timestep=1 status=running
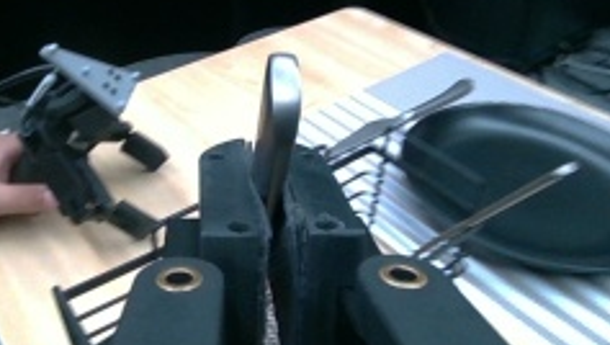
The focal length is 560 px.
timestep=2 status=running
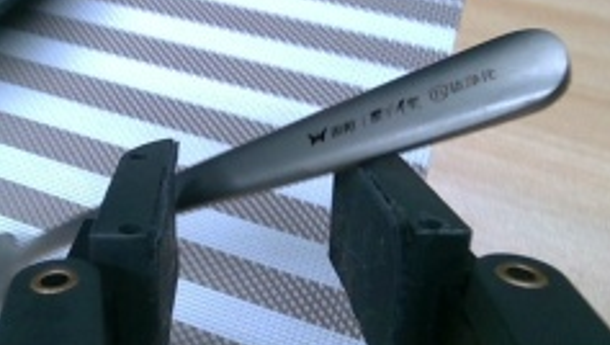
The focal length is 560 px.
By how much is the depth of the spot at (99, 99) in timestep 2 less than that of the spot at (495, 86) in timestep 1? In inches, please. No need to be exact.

19 in

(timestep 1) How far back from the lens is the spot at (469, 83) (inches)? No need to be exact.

about 26 in

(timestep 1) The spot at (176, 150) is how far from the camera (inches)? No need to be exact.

about 21 in

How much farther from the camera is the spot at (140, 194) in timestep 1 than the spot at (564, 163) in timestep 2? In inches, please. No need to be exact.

12 in

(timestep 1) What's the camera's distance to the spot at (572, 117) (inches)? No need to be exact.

about 22 in

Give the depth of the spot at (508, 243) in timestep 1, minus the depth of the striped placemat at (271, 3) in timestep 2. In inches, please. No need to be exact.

10 in

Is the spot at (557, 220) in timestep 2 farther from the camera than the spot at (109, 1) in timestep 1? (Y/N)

N

